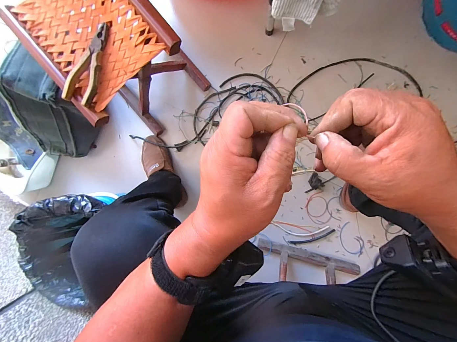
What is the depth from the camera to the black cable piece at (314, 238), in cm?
68.1
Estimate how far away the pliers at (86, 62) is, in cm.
42.0
